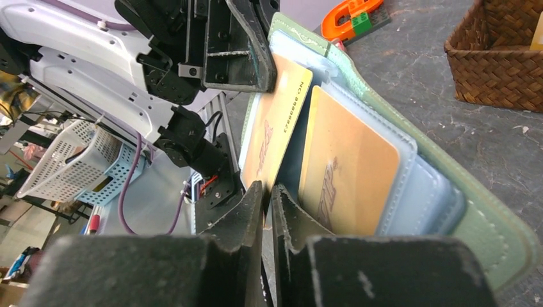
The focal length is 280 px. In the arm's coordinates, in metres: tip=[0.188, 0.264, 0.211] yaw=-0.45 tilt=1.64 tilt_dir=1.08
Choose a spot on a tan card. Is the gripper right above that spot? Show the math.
Tan card: at (275, 128)
Where the gripper would land: (387, 287)
Offset right in the image: about 0.018 m (as if seen from straight overhead; perspective puts the point's pixel left of the landing spot)
Offset up in the image: about 0.019 m
Image right, in the arm's axes = (cos(yaw), sin(yaw)) = (cos(-0.45), sin(-0.45)) = (0.900, -0.435)
Image up, in the arm's axes = (-sin(yaw), cos(yaw)) = (0.435, 0.900)
Move = offset right * image right + offset up * image up = 0.018 * (0.900, -0.435) + 0.019 * (0.435, 0.900) = (0.024, 0.009) m
Target = tip + move = (0.188, 0.264) + (0.024, 0.009) = (0.212, 0.273) m
Length of the move = sqrt(0.024^2 + 0.009^2) = 0.026 m
Lined up (within 0.02 m)? 0.026 >= 0.02, so no
